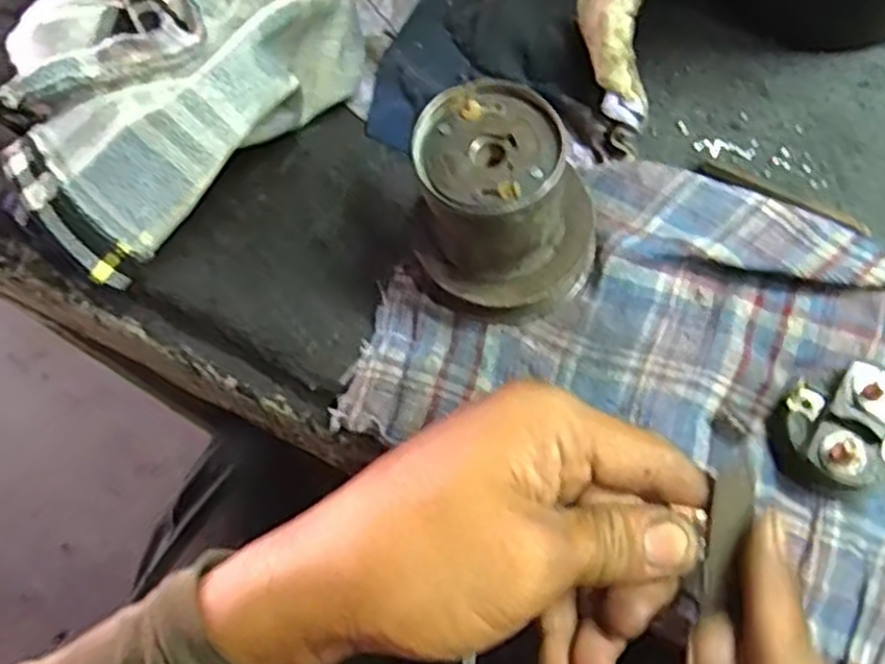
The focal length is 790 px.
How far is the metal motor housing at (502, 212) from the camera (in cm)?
28.9
